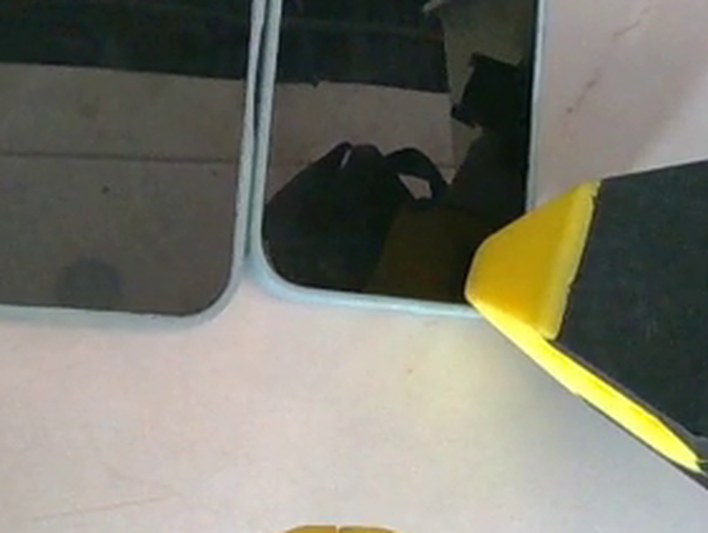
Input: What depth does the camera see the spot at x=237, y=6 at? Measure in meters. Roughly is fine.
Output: 0.21 m
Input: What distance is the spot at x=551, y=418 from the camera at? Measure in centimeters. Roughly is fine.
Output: 25 cm
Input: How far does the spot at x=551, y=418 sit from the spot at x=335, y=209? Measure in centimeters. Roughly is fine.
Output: 8 cm
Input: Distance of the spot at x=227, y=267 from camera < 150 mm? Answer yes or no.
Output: no
